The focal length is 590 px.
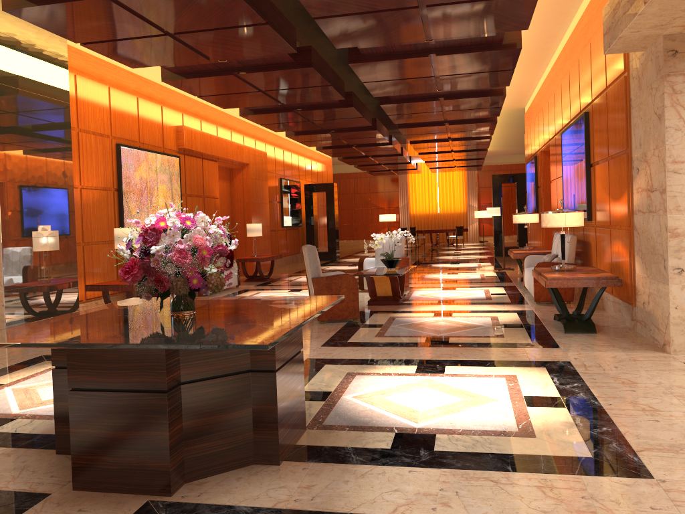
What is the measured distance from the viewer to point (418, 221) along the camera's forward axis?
2992 centimetres

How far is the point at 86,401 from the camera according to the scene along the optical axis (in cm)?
283

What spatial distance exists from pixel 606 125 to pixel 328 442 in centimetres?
535

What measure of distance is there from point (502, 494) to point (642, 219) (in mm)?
4047

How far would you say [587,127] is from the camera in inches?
310

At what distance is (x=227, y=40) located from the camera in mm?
6511

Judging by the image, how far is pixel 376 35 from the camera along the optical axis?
6515 millimetres

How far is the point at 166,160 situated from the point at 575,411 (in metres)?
8.64

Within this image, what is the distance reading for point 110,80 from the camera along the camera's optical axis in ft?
29.9

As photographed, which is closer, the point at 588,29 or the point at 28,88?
the point at 28,88

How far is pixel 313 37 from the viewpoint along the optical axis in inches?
369

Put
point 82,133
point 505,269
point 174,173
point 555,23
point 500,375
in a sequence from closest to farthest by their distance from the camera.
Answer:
point 500,375 → point 82,133 → point 555,23 → point 174,173 → point 505,269

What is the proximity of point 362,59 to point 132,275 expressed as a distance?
5266mm

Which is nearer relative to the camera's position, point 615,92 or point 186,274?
point 186,274

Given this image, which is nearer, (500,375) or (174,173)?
(500,375)

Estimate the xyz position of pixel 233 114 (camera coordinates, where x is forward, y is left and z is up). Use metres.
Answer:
(14.03, 2.59, 2.80)

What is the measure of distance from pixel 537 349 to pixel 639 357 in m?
0.85

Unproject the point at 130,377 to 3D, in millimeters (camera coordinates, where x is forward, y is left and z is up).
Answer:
(2780, 993, -678)

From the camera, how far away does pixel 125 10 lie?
18.1 ft

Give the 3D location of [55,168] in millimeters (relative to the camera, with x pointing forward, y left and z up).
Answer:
(7717, 3740, 845)

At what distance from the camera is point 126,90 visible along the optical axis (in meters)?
9.57

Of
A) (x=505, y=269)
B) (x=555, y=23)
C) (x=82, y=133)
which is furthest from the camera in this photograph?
(x=505, y=269)

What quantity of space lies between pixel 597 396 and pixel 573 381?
387 millimetres
